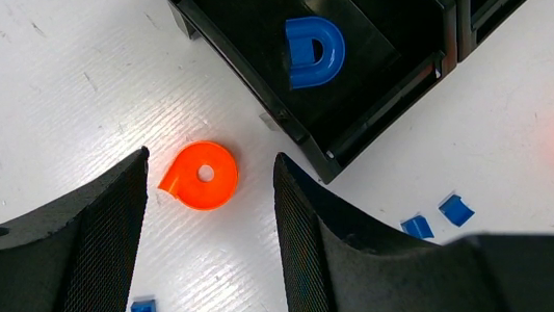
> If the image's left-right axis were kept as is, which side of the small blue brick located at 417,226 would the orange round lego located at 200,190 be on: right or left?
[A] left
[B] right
A
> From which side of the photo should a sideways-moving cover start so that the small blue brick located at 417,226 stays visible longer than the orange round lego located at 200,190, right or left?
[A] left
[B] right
A
